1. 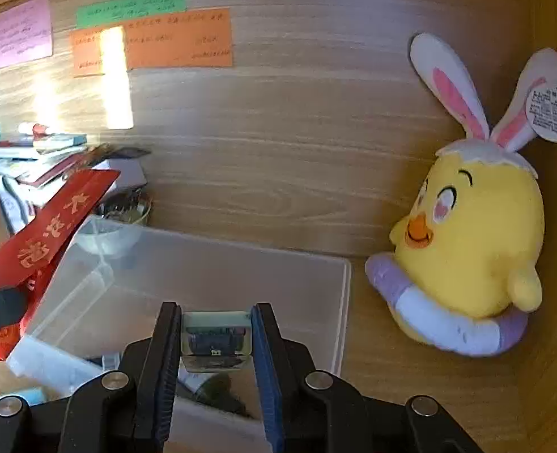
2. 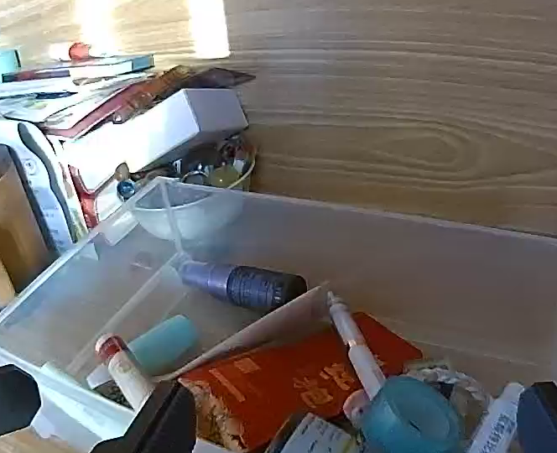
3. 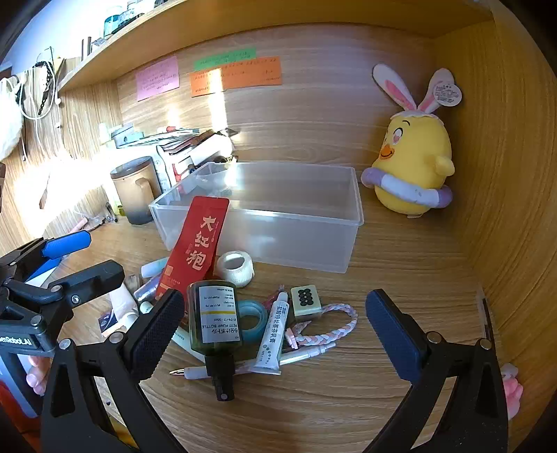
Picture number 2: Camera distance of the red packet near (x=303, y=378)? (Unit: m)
Around 0.257 m.

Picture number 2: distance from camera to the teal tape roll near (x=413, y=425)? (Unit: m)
0.182 m from the camera.

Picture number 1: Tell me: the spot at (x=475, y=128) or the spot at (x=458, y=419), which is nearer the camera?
That would be the spot at (x=458, y=419).

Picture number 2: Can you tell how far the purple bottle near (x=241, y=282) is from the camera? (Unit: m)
That's 0.314 m.

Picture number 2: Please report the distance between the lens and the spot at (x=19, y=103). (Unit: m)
0.353 m.

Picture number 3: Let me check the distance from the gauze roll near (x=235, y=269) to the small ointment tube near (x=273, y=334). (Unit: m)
I'd say 0.102 m.

